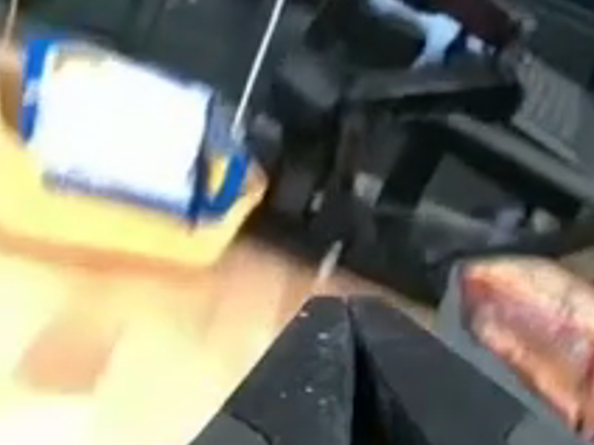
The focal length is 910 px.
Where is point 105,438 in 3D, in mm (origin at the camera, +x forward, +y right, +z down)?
(509, -108, 120)

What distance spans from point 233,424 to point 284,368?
13 mm

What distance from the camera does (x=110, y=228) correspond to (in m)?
0.64

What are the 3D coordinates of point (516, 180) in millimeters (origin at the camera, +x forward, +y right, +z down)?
(1179, 280, -55)

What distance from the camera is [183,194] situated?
641 mm

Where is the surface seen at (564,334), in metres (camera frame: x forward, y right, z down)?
(0.642, 0.184, 0.077)

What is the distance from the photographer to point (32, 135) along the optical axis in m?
0.61

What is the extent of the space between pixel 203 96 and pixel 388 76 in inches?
9.27

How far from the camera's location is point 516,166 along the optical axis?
1171mm

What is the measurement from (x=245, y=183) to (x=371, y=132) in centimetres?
15.7

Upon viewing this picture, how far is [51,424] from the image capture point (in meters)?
0.50

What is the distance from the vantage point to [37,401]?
510 millimetres

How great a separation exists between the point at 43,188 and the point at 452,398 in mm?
559

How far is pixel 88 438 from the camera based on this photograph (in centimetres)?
50.2

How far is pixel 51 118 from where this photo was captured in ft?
2.01

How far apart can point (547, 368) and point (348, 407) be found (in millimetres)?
600

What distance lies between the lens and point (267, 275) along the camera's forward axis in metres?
0.75

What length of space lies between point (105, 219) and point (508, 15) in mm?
427
